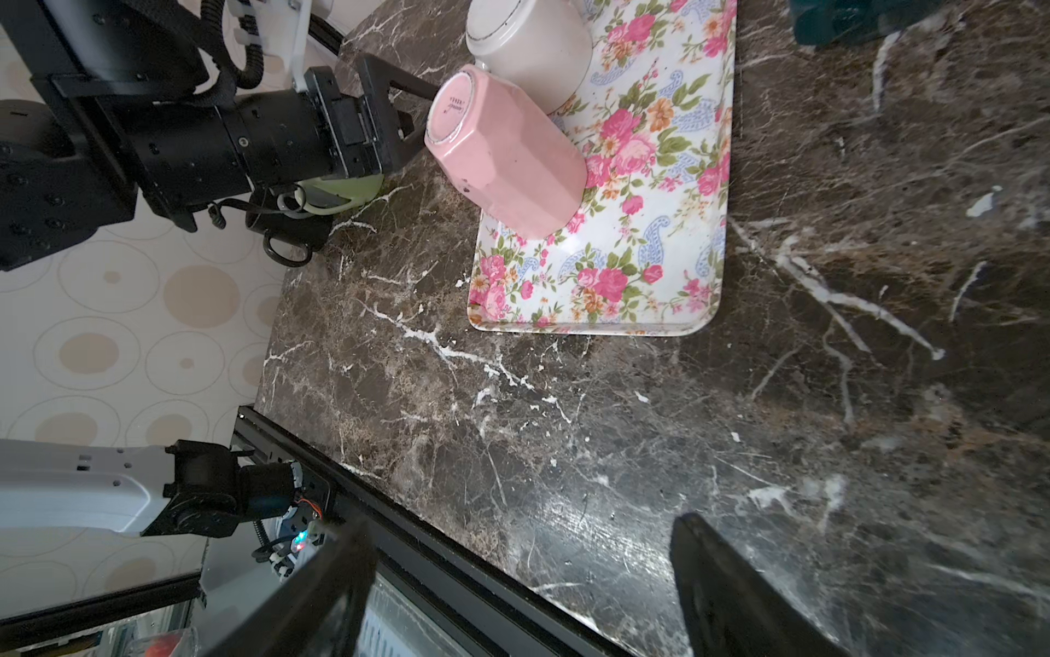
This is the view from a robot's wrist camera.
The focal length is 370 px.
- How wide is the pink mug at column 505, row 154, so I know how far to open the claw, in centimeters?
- about 7.9 cm
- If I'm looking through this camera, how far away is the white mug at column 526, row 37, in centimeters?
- about 28.2 cm
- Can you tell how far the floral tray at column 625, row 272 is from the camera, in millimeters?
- about 267 mm
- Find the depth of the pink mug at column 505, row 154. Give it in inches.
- about 9.9 in
